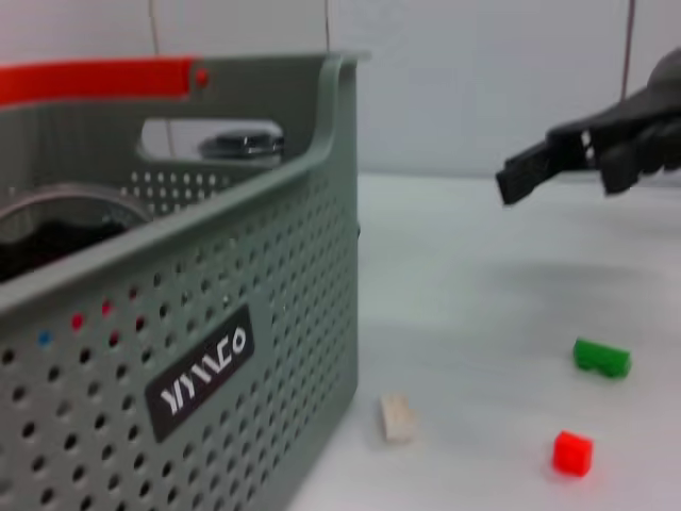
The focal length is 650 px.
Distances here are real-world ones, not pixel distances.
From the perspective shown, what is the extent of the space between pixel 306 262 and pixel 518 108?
65.6cm

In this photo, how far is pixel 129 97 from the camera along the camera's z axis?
0.43 m

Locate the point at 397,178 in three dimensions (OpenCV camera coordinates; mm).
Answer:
(89, -115, 912)

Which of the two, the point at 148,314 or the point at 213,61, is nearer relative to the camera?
the point at 148,314

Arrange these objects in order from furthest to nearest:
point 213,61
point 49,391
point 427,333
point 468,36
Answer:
point 468,36, point 427,333, point 213,61, point 49,391

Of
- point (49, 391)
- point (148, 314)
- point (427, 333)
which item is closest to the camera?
point (49, 391)

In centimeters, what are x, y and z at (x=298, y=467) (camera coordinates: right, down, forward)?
(-1.7, 9.7, 30.5)

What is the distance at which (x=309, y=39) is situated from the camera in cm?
88.1

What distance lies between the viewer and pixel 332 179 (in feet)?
1.01

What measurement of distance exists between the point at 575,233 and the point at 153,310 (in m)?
0.54

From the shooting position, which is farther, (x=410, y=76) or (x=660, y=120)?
(x=410, y=76)

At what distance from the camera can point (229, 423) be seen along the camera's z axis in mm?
241

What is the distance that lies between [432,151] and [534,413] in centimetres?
60.2

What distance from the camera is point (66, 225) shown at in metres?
0.29

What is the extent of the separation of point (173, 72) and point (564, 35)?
0.58m

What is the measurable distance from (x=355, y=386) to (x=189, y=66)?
0.22m

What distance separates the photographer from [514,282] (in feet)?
1.79

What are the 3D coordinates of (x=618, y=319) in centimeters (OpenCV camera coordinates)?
(20.5, 4.3, 47.2)

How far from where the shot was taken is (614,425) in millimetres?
357

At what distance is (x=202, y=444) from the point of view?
0.23 meters

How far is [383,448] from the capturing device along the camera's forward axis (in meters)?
0.35

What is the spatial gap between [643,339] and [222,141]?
37.0 cm
